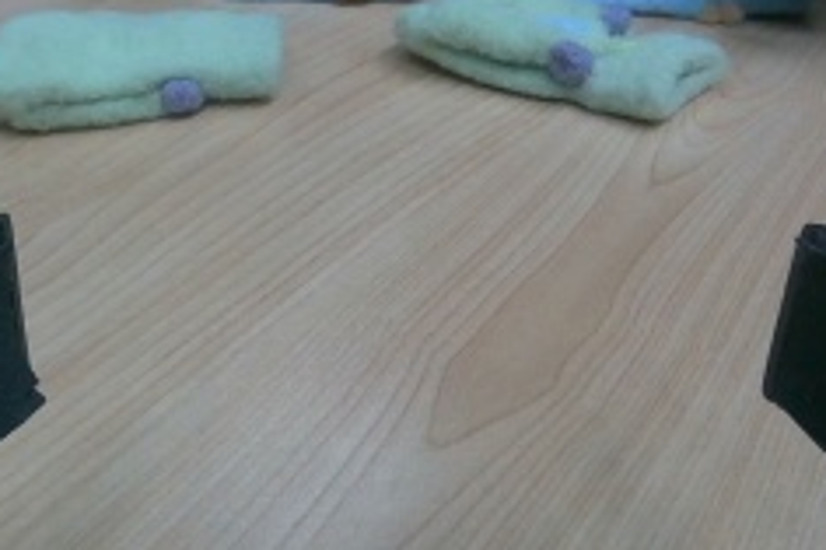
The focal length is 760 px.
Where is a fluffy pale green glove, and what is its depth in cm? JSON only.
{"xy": [519, 36], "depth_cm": 28.3}
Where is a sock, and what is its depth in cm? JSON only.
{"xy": [75, 68], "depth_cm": 26.8}
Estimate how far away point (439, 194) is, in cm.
23.7
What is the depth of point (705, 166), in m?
0.249
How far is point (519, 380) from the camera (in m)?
0.174
